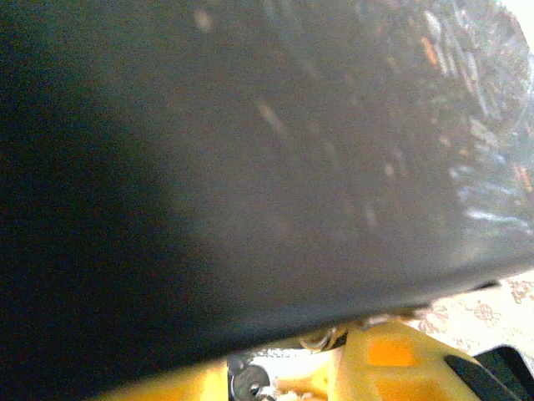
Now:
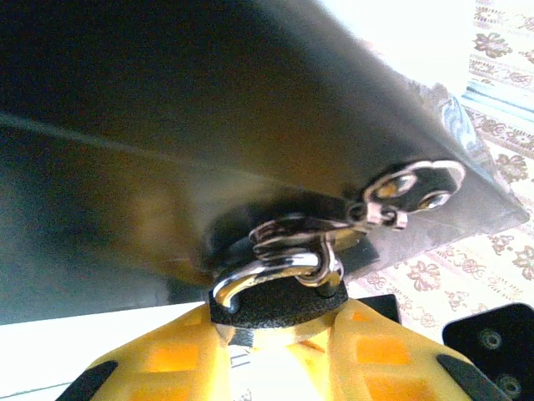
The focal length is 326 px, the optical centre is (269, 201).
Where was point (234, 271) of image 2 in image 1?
moved
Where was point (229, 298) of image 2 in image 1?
moved
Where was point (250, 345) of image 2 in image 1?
moved
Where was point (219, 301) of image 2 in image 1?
moved
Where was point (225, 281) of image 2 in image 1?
moved
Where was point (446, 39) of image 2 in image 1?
out of view
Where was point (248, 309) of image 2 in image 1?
moved
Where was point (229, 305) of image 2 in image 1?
moved
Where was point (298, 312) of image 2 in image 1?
moved
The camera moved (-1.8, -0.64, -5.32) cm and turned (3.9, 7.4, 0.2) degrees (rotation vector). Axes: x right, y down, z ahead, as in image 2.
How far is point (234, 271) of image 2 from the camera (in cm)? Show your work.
Same point in image 1: it moved, so can't triangulate
Depth ≈ 7.0 cm
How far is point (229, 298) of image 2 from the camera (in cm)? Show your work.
Same point in image 1: it moved, so can't triangulate
Depth ≈ 7.2 cm
